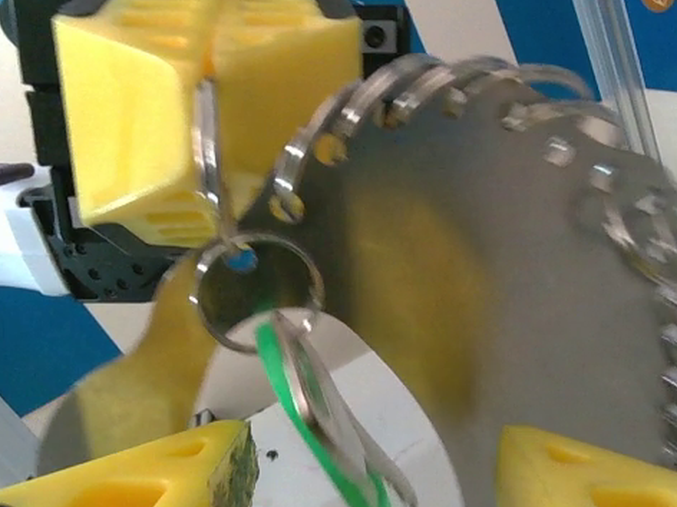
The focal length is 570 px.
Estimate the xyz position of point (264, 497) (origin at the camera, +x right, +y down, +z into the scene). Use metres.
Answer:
(-0.078, 0.262, 0.609)

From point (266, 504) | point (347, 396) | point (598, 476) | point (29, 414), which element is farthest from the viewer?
point (29, 414)

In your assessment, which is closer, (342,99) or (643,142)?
(342,99)

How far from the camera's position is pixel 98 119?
0.085 m

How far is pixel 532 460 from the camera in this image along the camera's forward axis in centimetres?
7.5

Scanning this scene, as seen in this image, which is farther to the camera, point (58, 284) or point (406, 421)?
point (406, 421)

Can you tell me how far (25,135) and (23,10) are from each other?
1.960ft

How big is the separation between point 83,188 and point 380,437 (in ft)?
1.834

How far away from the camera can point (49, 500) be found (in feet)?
0.221

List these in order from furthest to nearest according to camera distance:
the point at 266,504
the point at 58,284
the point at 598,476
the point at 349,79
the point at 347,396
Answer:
1. the point at 347,396
2. the point at 266,504
3. the point at 58,284
4. the point at 349,79
5. the point at 598,476

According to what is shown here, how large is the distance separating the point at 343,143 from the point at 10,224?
23.0cm

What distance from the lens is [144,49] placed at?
0.253 ft

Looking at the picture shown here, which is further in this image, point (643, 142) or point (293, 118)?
point (643, 142)

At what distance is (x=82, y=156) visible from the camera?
90mm

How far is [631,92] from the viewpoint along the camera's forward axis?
742 mm

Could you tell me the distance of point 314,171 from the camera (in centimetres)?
8.1

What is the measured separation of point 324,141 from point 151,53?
1.02 inches

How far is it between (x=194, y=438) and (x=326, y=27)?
0.066 meters

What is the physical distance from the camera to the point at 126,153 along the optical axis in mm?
82

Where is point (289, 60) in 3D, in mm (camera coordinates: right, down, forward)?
(-7, -28, 81)

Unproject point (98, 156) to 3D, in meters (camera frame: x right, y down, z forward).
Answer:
(-0.036, -0.015, 0.087)

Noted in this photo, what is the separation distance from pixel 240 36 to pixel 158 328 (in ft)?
0.147

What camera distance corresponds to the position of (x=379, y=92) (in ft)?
0.273
